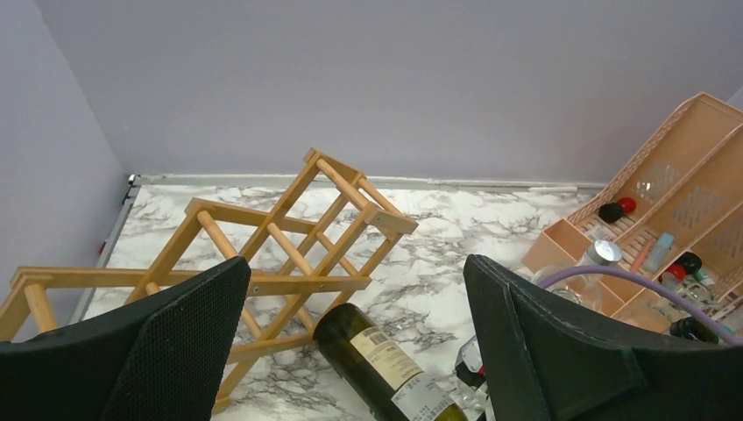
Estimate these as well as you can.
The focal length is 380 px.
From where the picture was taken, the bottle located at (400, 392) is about 0.39 meters away.
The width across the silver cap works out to 0.03 meters.
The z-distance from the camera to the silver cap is 0.43 meters.
